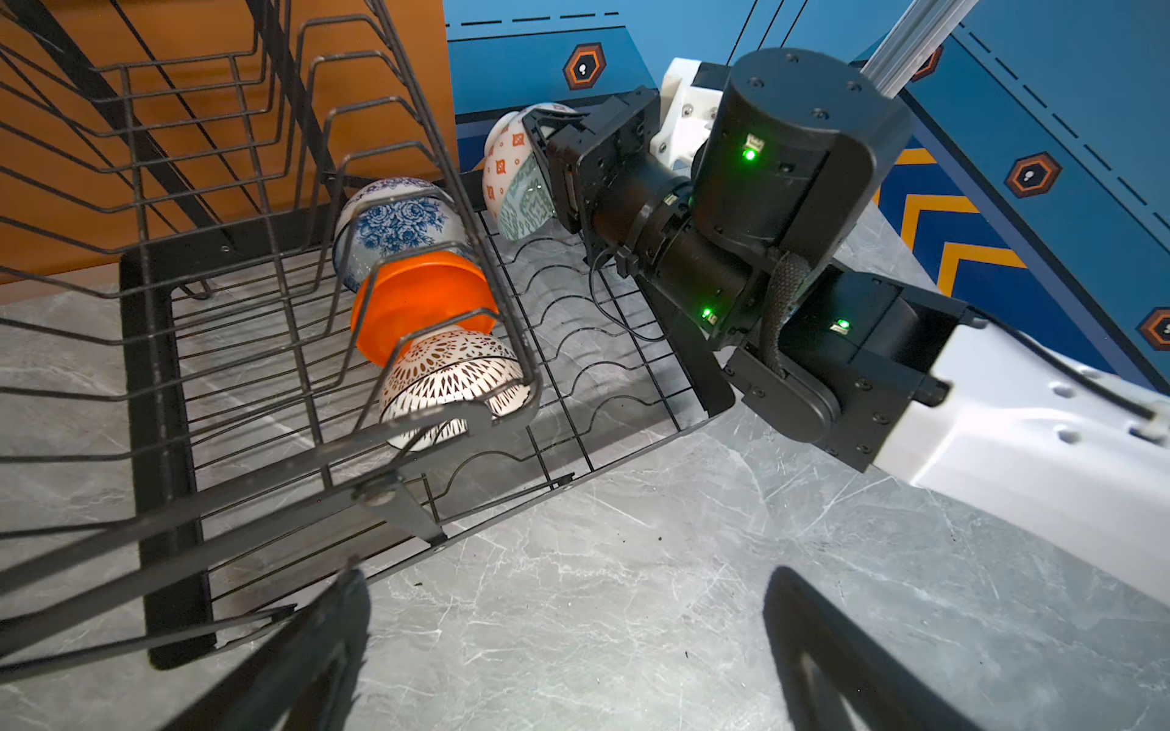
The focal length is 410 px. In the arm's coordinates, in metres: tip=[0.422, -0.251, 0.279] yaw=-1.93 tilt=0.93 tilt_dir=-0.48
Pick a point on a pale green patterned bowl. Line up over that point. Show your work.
Pale green patterned bowl: at (512, 183)
Where the gripper would land: (512, 579)
Offset right in the picture ≈ -0.020 m
Offset up in the picture ≈ 0.255 m
Picture right, in the arm's axes = (cos(yaw), sin(yaw)) = (cos(-1.93), sin(-1.93)) = (-0.352, -0.936)
Picture up, in the arm's axes = (-sin(yaw), cos(yaw)) = (0.936, -0.352)
Move = offset right × picture right + offset up × picture up = -0.020 × (-0.352, -0.936) + 0.255 × (0.936, -0.352) = (0.246, -0.071) m
Target = tip + move = (0.422, -0.251) + (0.246, -0.071) = (0.668, -0.322) m
Distance to move = √(0.246² + (-0.071)²) = 0.256 m
Lined up to begin with (within 0.02 m)? 0.256 ≥ 0.02, so no
